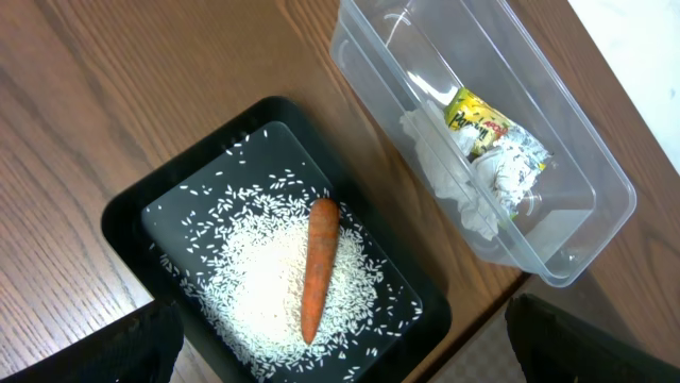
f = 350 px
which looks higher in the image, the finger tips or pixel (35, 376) the finger tips
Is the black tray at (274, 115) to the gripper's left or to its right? left
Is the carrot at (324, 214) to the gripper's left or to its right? left
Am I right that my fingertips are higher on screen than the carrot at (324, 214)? no
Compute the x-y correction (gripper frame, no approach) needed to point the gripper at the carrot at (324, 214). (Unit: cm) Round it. 2 to the left, 8 down
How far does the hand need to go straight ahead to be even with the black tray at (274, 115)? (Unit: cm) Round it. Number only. 26
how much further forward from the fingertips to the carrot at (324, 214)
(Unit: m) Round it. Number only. 0.20
